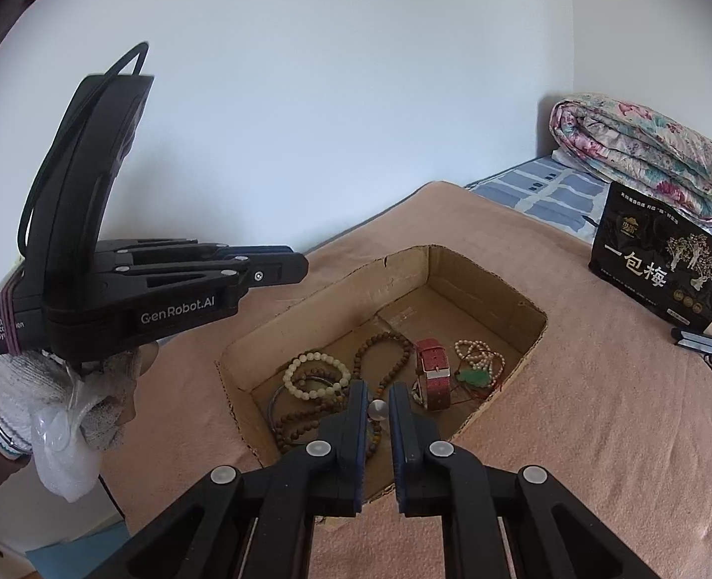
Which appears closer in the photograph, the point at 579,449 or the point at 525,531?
the point at 525,531

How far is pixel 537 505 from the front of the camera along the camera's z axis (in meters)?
0.049

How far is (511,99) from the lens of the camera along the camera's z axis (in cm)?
66.2

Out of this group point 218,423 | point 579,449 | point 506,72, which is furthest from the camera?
point 506,72

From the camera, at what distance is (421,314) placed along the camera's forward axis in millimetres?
332

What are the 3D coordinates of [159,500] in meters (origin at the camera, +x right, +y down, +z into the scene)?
(-0.190, 0.192, 0.192)

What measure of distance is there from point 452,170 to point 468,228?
236 mm

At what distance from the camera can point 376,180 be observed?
1.675ft

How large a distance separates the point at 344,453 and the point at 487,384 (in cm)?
21.3

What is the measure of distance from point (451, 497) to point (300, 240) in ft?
1.445

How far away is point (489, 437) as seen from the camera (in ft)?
0.726

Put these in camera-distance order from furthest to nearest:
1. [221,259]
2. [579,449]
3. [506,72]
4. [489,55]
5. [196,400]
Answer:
[506,72] → [489,55] → [196,400] → [579,449] → [221,259]

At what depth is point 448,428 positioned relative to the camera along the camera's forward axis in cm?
23.1

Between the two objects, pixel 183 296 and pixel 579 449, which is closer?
pixel 183 296

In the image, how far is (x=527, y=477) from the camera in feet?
0.196

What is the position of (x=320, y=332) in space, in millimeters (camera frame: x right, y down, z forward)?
(-36, 43, 308)

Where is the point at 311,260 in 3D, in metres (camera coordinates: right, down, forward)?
(-0.064, -0.042, 0.444)

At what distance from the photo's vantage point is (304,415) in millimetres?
251

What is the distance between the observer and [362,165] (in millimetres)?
476

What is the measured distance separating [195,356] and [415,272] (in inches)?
11.05

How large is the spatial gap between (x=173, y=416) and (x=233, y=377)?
4.01 inches

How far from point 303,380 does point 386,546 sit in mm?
168

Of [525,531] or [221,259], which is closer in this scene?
[525,531]
